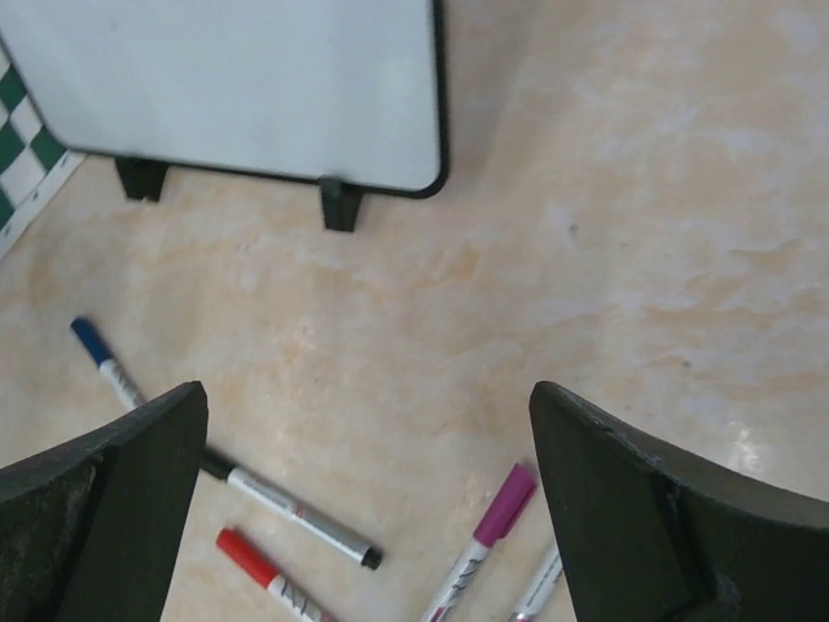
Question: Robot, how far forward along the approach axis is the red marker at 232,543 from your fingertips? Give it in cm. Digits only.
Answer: 2.6

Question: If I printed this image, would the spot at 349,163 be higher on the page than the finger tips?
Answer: yes

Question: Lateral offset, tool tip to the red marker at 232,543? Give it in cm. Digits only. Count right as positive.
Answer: -8.3

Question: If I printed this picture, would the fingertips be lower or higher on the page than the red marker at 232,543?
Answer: higher

